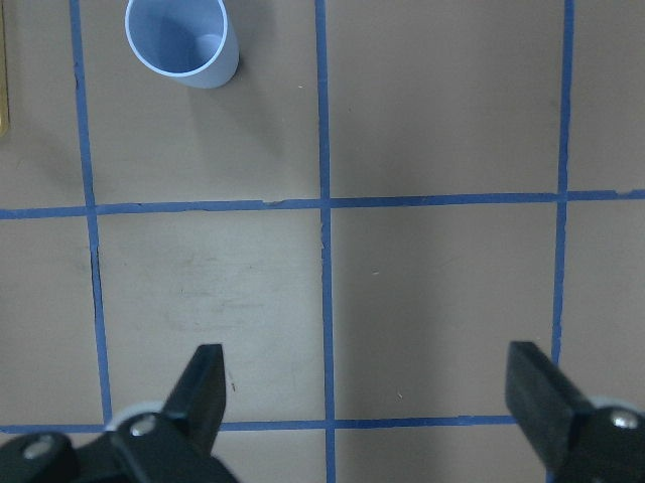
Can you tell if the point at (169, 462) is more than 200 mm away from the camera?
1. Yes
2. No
2.
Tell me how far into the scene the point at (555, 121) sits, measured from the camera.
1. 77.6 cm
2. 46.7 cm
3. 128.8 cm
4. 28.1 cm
2.
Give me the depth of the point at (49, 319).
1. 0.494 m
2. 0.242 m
1.
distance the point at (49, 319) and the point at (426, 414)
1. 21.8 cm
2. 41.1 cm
2.
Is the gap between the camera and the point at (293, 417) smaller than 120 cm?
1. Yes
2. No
1.
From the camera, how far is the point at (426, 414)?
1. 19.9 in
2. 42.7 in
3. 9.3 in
1.
